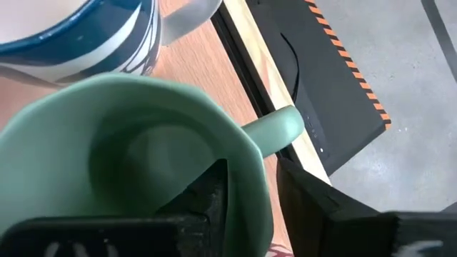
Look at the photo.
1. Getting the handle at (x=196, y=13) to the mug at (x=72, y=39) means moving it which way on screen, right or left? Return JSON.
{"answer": "left"}
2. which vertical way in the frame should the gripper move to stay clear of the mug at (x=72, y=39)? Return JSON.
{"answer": "down"}
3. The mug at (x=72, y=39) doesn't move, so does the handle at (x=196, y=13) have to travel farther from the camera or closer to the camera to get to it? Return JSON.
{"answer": "closer"}
